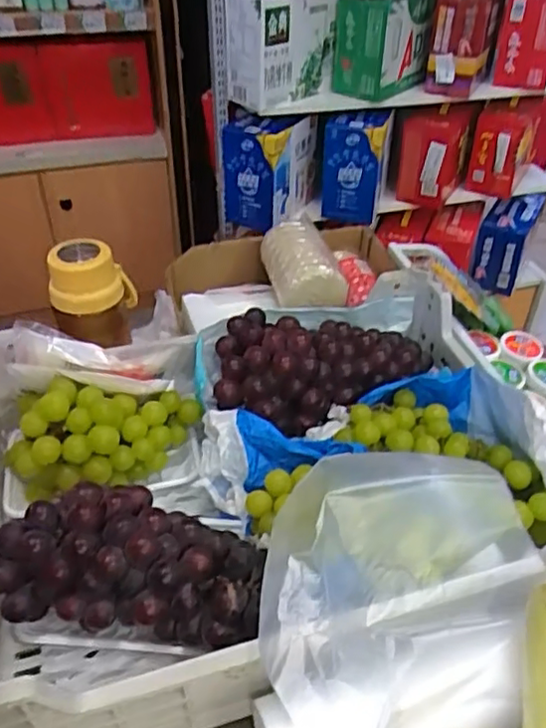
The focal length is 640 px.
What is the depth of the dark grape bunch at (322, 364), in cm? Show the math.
Endpoints: (218, 338), (427, 371)
Physical span ≈ 23.4 cm
Span in the image = √((427 - 218)² + (371 - 338)²) = 212 px
Depth = focal length · physical span / span in the image = 640 · 23.4 / 212 = 70.6 cm
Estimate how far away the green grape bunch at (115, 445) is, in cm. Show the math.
Endpoints: (6, 450), (202, 415)
Physical span ≈ 19.8 cm
Span in the image = √((202 - 6)² + (450 - 415)²) = 199 px
Depth = focal length · physical span / span in the image = 640 · 19.8 / 199 = 63.7 cm
